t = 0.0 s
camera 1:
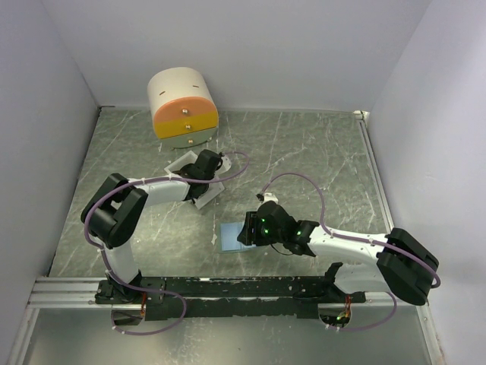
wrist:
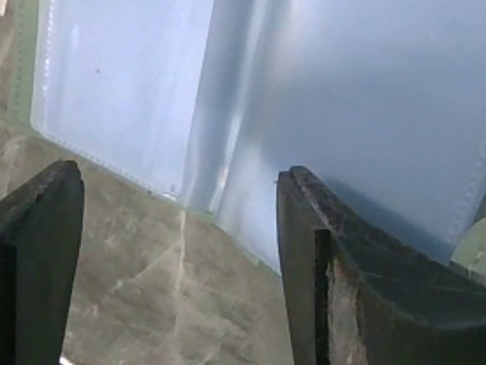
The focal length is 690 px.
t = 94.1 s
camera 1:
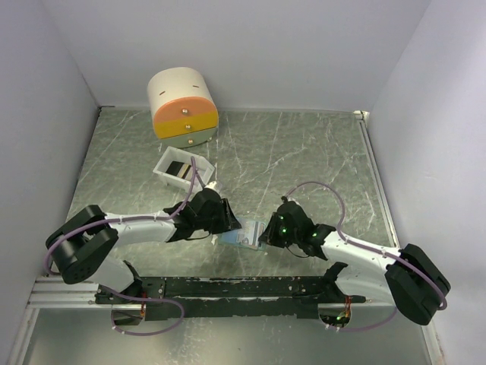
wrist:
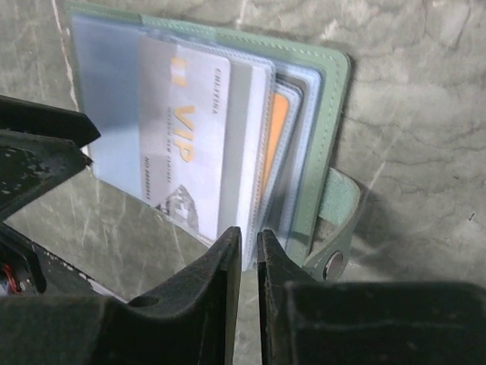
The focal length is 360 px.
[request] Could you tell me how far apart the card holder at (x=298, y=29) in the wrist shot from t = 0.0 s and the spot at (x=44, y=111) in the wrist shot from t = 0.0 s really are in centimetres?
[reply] 9 cm
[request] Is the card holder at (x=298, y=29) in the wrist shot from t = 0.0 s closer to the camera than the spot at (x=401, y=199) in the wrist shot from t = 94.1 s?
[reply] no
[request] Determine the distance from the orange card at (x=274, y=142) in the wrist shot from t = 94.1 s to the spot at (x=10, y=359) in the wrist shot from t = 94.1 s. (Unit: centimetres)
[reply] 12 cm
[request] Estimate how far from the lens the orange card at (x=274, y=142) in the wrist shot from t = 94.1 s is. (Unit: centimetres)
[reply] 14 cm
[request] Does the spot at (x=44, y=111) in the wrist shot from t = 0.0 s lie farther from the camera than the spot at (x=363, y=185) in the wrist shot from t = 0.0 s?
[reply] yes
